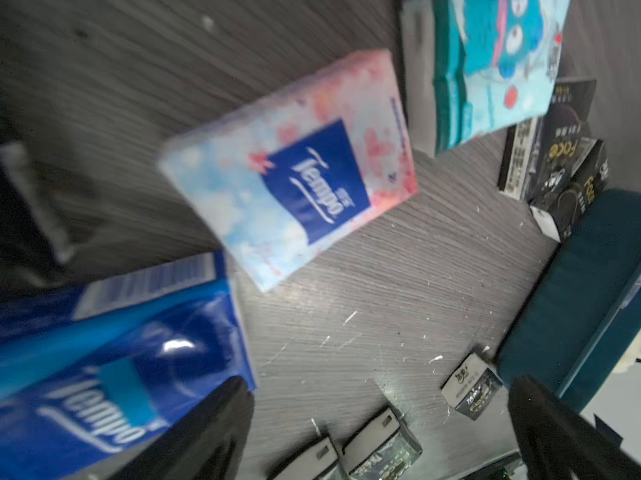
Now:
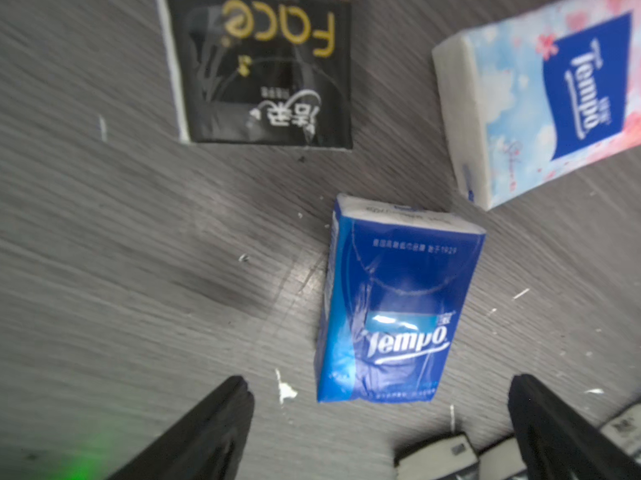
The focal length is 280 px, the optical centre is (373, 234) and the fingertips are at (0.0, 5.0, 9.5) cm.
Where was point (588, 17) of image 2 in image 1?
[298, 128]
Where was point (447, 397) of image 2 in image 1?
[305, 415]
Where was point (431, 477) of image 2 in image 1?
out of view
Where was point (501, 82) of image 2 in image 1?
[221, 201]
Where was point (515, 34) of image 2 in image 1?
[221, 155]
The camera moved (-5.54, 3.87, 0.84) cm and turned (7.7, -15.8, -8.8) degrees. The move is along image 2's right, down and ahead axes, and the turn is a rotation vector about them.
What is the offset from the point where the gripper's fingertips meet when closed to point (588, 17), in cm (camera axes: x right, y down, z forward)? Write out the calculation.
In image 1: (298, 128)
Lens distortion: small
With the camera's turn undone = (298, 128) rotated by (-7.7, 15.8, 8.8) degrees = (391, 168)
Shift in x = 391 − 588 = -197 px
Pixels from centre = 391 − 373 = 18 px
Depth = (focal length × move right − pixels from centre × move ahead) ÷ shift = (280 × (-5.54) − 18 × 0.84) ÷ (-197) = (-1551.2 − 15.12) ÷ (-197) = -1566.32 ÷ (-197) = 8.0 cm
Right of the camera ≈ 6.1 cm
Down from the camera ≈ -5.8 cm
From the fingertips = (right, down, depth) − fingertips = (6.1, -5.8, 8.0) − (0.0, 5.0, 9.5) = (6.1, -10.8, -1.5) cm
Is that point where the fingertips would close? no
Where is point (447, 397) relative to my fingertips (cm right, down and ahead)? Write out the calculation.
In image 1: (305, 415)
Lens distortion: small
With the camera's turn undone = (305, 415) rotated by (-7.7, 15.8, 8.8) degrees = (349, 456)
Shift in x = 349 − 447 = -98 px
Pixels from centre = 349 − 373 = -24 px
Depth = (focal length × move right − pixels from centre × move ahead) ÷ shift = (280 × (-5.54) − (-24) × 0.84) ÷ (-98) = (-1551.2 − (-20.16)) ÷ (-98) = -1531.04 ÷ (-98) = 15.6 cm
Right of the camera ≈ 4.1 cm
Down from the camera ≈ 8.5 cm
From the fingertips = (right, down, depth) − fingertips = (4.1, 8.5, 15.6) − (0.0, 5.0, 9.5) = (4.1, 3.5, 6.1) cm
Is that point where the fingertips would close? no
